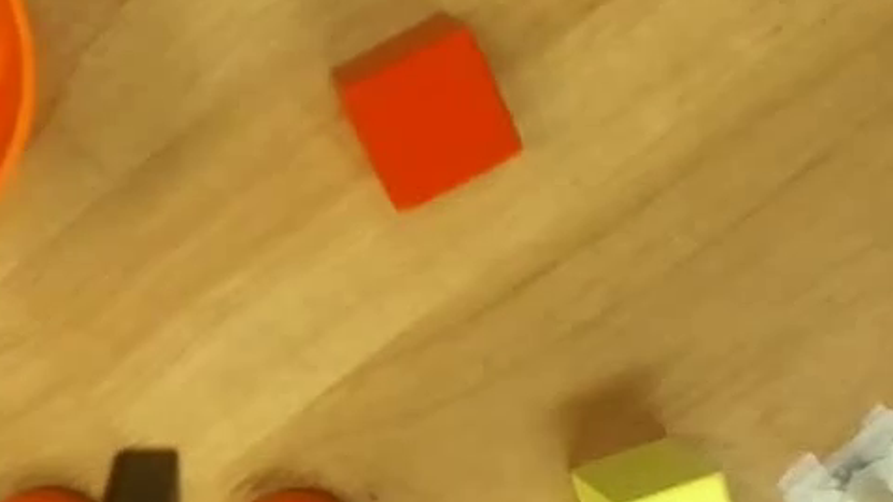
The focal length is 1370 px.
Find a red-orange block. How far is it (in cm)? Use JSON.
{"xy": [419, 90], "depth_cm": 30.6}
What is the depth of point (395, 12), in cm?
32.8
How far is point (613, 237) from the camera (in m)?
0.351
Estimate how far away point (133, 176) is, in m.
0.336
